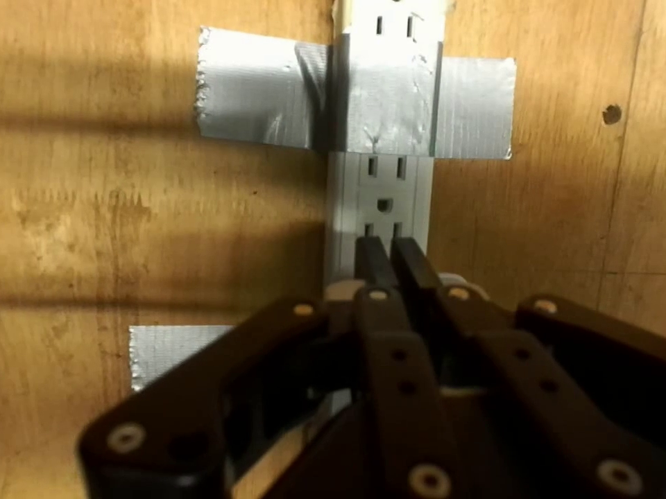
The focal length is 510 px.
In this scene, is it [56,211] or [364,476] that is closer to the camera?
[364,476]

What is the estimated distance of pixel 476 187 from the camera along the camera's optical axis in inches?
10.19

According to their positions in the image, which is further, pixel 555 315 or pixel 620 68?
pixel 620 68

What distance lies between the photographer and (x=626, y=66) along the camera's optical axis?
0.263 meters

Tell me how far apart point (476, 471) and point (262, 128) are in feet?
0.627

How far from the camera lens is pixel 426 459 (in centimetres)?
7.0

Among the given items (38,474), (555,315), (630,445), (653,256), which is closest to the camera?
(630,445)

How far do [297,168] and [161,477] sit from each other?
179 millimetres

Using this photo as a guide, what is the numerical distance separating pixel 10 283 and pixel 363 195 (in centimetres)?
16.7

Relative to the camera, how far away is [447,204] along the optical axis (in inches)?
10.14

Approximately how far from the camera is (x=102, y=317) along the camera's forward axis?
0.779 ft

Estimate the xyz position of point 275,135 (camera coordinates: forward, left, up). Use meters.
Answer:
(0.239, 0.027, 0.054)

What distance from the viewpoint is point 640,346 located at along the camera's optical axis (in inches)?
4.28

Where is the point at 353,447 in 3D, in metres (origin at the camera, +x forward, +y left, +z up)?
(0.082, -0.003, -0.032)

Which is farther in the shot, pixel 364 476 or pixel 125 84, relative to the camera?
pixel 125 84

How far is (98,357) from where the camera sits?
240mm

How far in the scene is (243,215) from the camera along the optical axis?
0.242 meters

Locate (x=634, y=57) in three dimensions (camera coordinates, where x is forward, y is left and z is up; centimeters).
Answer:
(26.3, -15.0, 9.6)

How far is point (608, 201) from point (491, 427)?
22.4cm

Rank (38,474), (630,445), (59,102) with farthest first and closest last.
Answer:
1. (38,474)
2. (59,102)
3. (630,445)

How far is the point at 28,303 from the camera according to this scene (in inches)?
9.10

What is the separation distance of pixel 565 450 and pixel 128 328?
0.697ft

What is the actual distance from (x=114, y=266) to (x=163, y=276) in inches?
0.89
